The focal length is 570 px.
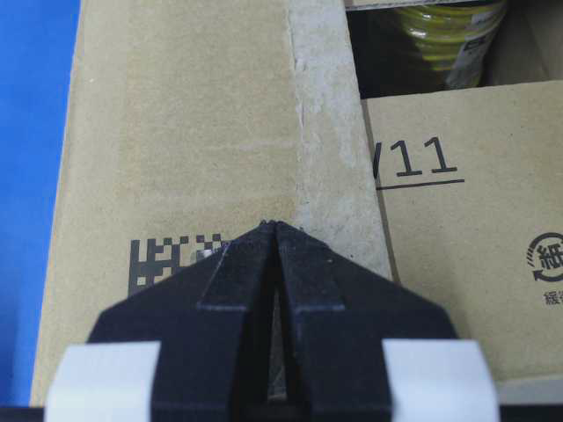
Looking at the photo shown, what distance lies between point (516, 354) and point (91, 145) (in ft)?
0.48

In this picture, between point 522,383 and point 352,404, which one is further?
point 522,383

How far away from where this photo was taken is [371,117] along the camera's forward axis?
0.20 metres

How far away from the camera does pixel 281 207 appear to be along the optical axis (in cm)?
17.7

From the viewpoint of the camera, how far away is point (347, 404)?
7.8 centimetres

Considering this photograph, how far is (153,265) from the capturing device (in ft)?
0.56

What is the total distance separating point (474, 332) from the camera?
165 millimetres

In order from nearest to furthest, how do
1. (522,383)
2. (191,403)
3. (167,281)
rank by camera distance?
(191,403)
(167,281)
(522,383)

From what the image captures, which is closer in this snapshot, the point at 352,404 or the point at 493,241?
the point at 352,404

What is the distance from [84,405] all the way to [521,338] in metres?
0.13

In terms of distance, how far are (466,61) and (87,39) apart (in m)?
0.21

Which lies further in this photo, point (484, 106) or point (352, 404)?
point (484, 106)

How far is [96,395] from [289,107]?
0.14 metres

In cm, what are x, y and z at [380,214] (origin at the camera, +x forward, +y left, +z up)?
(17.5, -3.1, 0.1)

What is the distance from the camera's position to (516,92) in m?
0.20

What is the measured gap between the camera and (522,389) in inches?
6.40

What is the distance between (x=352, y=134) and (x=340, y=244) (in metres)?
0.04

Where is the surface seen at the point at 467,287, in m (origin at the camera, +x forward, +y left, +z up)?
(0.171, -0.057, -0.020)

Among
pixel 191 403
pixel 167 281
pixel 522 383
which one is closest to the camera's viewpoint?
pixel 191 403

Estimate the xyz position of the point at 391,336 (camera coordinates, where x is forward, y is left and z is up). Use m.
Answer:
(0.086, -0.017, -0.018)

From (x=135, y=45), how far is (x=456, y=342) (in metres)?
0.17

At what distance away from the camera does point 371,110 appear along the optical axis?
0.20 metres

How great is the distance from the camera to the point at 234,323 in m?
0.09
